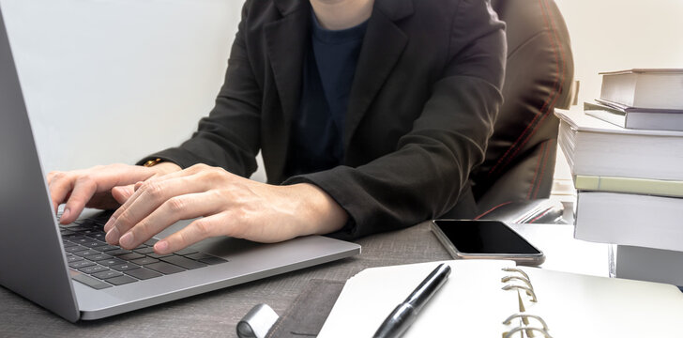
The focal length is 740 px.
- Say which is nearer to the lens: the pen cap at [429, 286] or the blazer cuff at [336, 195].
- the pen cap
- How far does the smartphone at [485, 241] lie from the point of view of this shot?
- approximately 24.4 inches
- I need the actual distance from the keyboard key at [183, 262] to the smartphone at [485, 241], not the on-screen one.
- approximately 9.9 inches
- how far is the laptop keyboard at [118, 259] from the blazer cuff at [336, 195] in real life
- approximately 7.6 inches
